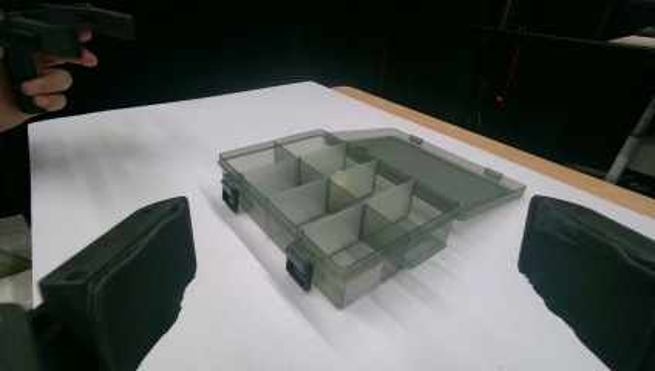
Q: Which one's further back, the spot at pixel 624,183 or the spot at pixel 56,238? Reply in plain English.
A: The spot at pixel 624,183 is farther.
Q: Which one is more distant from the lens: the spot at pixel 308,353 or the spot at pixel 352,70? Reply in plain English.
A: The spot at pixel 352,70 is further away.
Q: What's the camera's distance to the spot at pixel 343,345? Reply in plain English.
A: It's about 0.209 metres away.
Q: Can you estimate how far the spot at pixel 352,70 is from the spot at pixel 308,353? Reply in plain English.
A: approx 1.321 metres
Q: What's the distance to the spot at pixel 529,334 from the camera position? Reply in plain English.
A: It's about 0.223 metres away.
